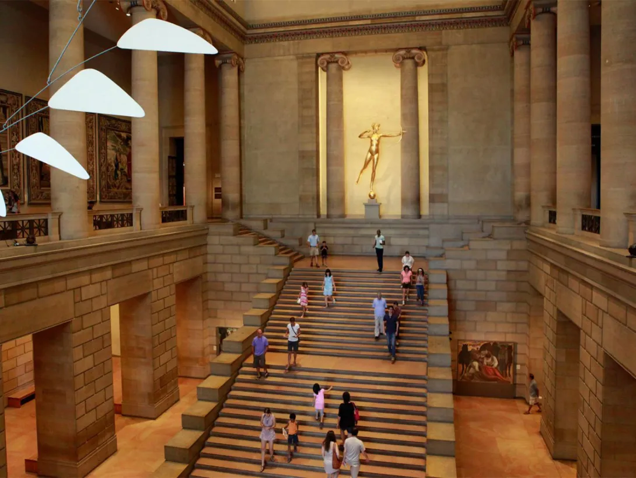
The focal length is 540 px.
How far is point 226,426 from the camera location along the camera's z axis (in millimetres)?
13609

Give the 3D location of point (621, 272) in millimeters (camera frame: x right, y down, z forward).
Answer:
(5246, 569, 9312)

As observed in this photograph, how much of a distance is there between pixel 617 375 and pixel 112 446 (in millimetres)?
12235

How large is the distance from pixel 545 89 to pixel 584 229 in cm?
691

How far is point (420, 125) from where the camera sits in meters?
25.3

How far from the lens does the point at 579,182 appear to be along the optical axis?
14.2 metres

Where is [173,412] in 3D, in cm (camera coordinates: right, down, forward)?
(-460, 550, 1709)

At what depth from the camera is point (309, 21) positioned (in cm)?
2447

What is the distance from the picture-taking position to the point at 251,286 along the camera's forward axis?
20297 millimetres

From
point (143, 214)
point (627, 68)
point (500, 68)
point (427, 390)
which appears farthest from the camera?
point (500, 68)

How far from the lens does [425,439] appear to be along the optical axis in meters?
12.4

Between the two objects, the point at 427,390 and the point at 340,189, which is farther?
the point at 340,189

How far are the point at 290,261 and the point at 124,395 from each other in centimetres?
729

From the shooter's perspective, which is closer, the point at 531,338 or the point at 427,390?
the point at 427,390

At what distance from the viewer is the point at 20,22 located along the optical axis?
17781 millimetres

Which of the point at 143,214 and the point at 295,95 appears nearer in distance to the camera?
the point at 143,214

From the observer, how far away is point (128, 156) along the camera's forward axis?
24.0 metres

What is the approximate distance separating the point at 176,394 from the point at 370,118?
51.6ft

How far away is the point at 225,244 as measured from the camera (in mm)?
20438

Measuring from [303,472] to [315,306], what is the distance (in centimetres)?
664

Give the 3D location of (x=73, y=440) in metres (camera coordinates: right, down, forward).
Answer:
(-5.93, 4.88, 13.09)

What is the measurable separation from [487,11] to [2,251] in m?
20.7

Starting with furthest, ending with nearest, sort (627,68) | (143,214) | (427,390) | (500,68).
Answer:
1. (500,68)
2. (143,214)
3. (427,390)
4. (627,68)
